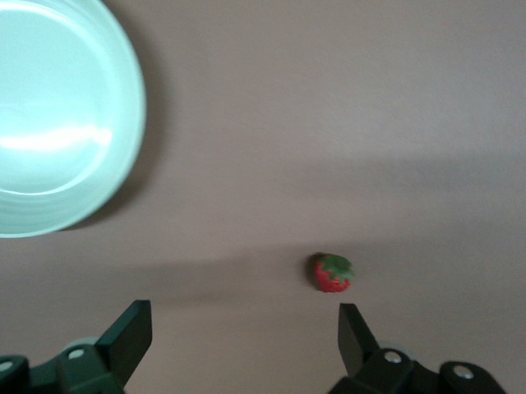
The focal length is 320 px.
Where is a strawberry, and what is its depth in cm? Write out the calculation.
Pixel: (331, 272)
Edge pixels: (314, 273), (353, 273)
Span in pixels = 353 − 314 = 39 px
Real span ≈ 3.2 cm
Distance from the camera = focal length × real span ÷ span in pixels = 320 × 3.2 ÷ 39 = 26.3 cm
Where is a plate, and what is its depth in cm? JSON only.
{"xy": [49, 123], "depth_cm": 24.8}
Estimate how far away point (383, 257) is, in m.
0.285
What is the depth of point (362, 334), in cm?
12.1
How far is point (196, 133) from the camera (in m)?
0.260
